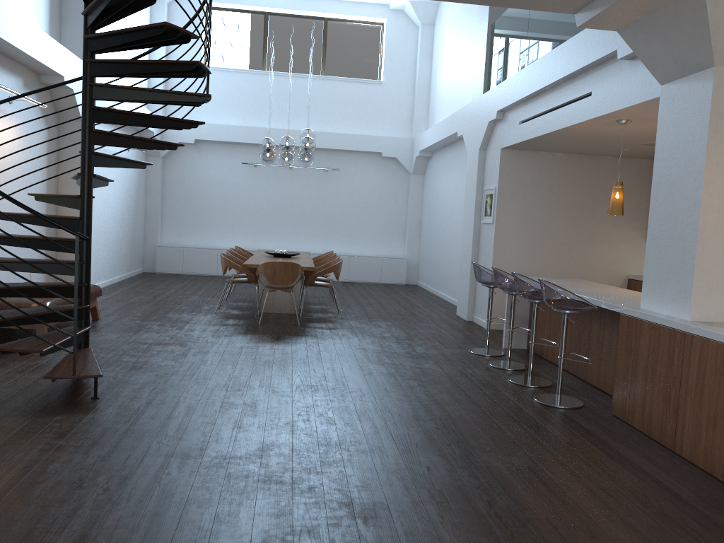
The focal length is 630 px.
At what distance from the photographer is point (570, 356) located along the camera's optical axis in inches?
248

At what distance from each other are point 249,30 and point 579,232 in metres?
9.34

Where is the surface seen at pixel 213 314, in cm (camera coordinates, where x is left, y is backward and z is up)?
(204, -864, -60)

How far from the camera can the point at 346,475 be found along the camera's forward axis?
3465 millimetres

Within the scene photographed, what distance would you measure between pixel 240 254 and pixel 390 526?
832 centimetres

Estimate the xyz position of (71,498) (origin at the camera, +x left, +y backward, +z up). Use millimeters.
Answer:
(1390, -3003, -1089)

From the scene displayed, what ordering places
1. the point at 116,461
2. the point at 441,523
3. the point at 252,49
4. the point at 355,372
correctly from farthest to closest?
the point at 252,49 > the point at 355,372 > the point at 116,461 > the point at 441,523

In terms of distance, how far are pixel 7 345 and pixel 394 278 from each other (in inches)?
410

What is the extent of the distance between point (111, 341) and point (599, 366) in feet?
16.0

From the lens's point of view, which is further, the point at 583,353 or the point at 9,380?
the point at 583,353

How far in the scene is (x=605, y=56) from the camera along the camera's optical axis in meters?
5.61

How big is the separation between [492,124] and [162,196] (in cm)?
822

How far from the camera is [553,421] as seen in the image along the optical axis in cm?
466

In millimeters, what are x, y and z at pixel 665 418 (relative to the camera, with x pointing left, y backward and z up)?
(-2051, -4234, -996)

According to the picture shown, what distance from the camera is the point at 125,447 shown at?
368cm

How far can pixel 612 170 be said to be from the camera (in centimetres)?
877

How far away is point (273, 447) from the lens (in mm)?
3825

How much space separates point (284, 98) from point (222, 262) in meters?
6.59

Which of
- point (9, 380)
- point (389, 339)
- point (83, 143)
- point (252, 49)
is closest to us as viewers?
point (9, 380)

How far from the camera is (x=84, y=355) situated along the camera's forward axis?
511cm

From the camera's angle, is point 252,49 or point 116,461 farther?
point 252,49

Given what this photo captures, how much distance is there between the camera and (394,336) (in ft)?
25.5

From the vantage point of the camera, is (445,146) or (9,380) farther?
(445,146)
